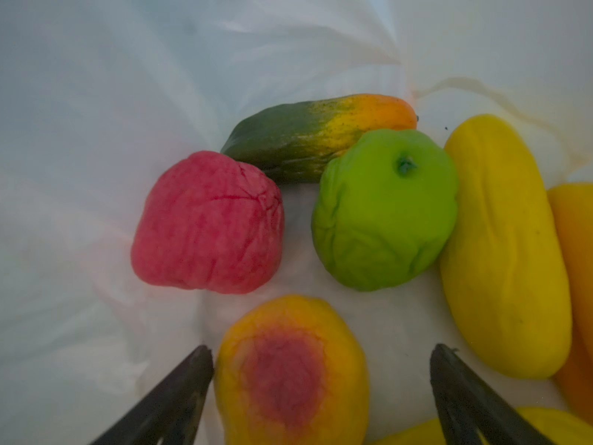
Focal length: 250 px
> how far away is pixel x=197, y=41 from the camera in this shot
Reply in plain English.
The distance between the camera and pixel x=197, y=41 comes out to 26.1 cm.
> Which object lies further away from the lens, pixel x=386, y=221 or pixel x=449, y=293? Reply in plain English.
Between pixel x=386, y=221 and pixel x=449, y=293, the one lying at greater depth is pixel x=449, y=293.
> Give me the depth of pixel x=254, y=263. Reply in plain English.
Pixel x=254, y=263 appears at a camera distance of 12.0 cm.
> Measure how far pixel x=218, y=191 and pixel x=197, y=41 are from each other. Reply in plain English.
The actual distance between pixel x=218, y=191 and pixel x=197, y=41 is close to 22.5 cm.
